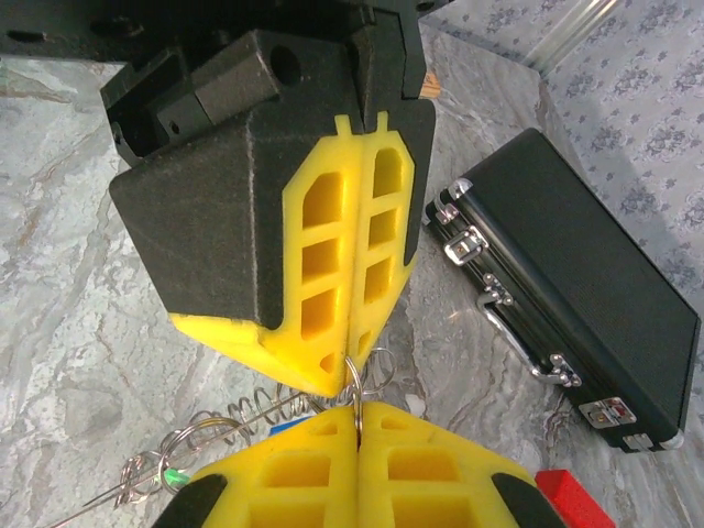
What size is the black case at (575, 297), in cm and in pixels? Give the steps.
Physical size ≈ 28.7 cm
Opposite edges: (468, 173), (684, 424)
Size in pixels = √((684 − 468)² + (424 − 173)²) = 331 px
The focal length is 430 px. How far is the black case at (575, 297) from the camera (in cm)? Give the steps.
Depth = focal length × physical size ÷ size in pixels = 430 × 28.7 ÷ 331 = 37.3 cm
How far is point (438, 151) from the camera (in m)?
0.498
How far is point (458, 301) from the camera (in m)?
0.407
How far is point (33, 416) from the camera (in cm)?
22.4
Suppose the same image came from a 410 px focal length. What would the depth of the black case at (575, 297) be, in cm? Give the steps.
Depth = focal length × physical size ÷ size in pixels = 410 × 28.7 ÷ 331 = 35.5 cm
